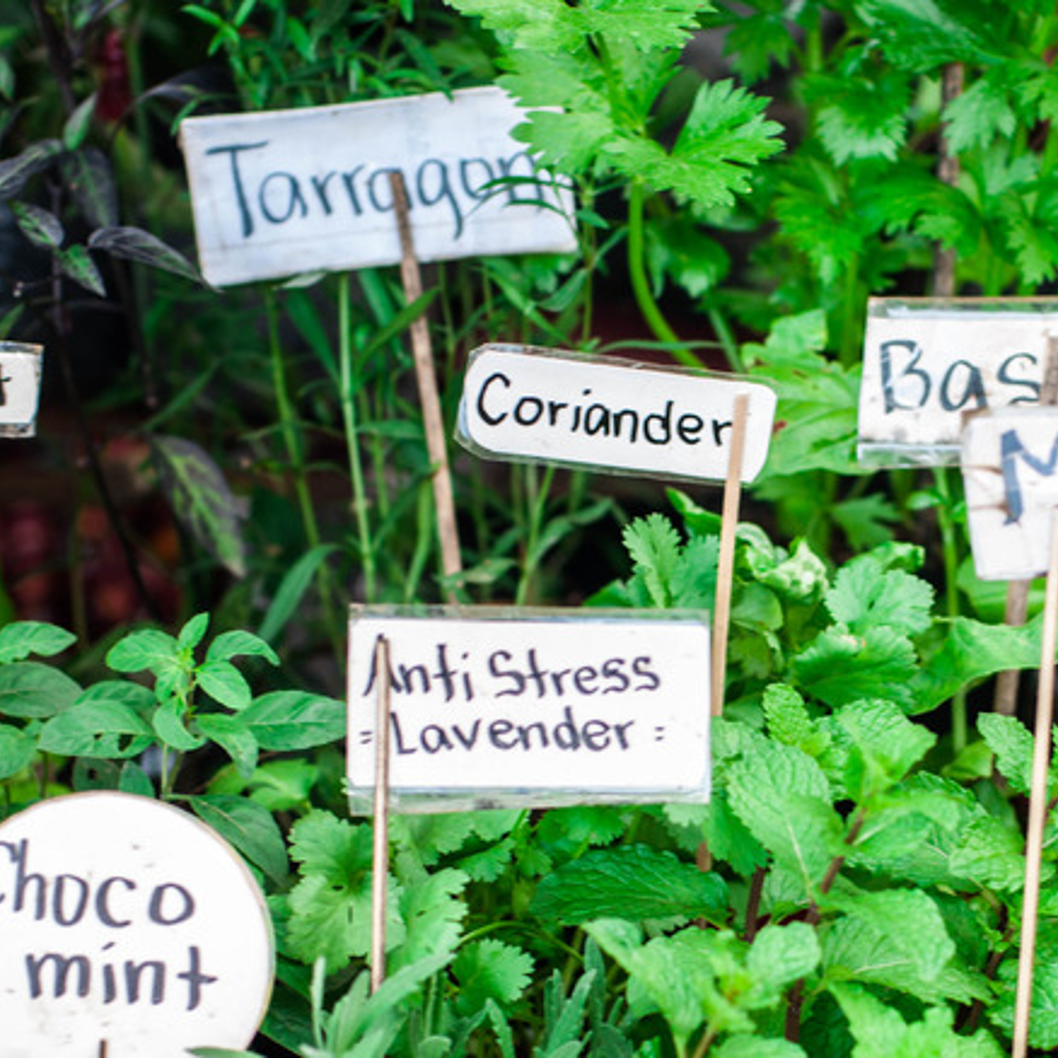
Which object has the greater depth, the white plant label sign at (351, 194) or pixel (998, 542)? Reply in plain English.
Between pixel (998, 542) and the white plant label sign at (351, 194), the one that lies farther from the camera is the white plant label sign at (351, 194).
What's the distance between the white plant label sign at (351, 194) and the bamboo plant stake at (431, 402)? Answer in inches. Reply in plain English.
As the crow flies, the white plant label sign at (351, 194) to the bamboo plant stake at (431, 402) is 2.5 inches.
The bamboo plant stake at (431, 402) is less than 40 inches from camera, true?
Yes.
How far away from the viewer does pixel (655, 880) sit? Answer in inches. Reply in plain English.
The estimated depth of pixel (655, 880) from the camera is 17.4 inches.
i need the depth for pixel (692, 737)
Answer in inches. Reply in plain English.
Measured from the camera, pixel (692, 737) is 16.8 inches away.
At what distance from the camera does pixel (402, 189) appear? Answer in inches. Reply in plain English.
The estimated depth of pixel (402, 189) from the camera is 20.9 inches.
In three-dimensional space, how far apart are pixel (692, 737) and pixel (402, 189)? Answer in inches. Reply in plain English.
The 3D distance between pixel (692, 737) and pixel (402, 189) comes to 7.6 inches.
